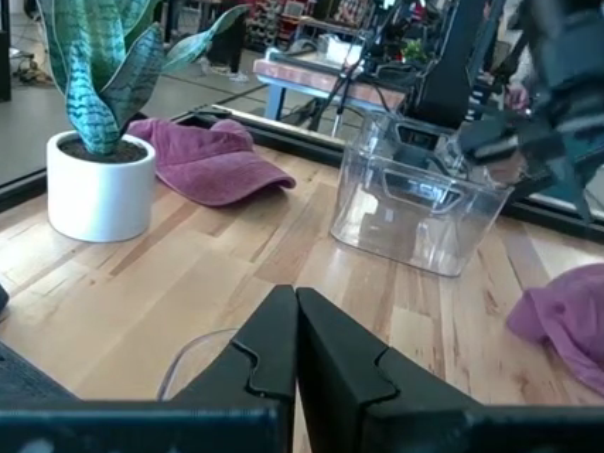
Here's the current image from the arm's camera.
Distance between the point at (108, 230) and the point at (242, 344) please
Measure in cm. A rough figure will do. Write numbers in words. Answer: Thirty-seven centimetres.
Give me the depth of the point at (198, 129). Measure in cm. A rough figure will do. Write numbers in words. Answer: Fifty-nine centimetres.
Which is further off, the point at (263, 181) or the point at (444, 331)? Answer: The point at (263, 181).
what depth is the point at (275, 14) at
Measure in cm. A rough figure will do. Write numbers in words. Answer: Three hundred eighty-two centimetres.
Less than 20 centimetres from the camera: is that where the point at (425, 339) is? Answer: No.
Quick check: how far is the point at (275, 14) from the point at (425, 339), in cm? A rough figure will do. Write numbers in words. Answer: Three hundred ninety-one centimetres.
Who's closer to the camera, the point at (108, 230) or the point at (242, 344)? Answer: The point at (242, 344).
The point at (444, 331) and the point at (263, 181): distance, in cm? A rough figure will do. Write numbers in words. Answer: Twenty-six centimetres.
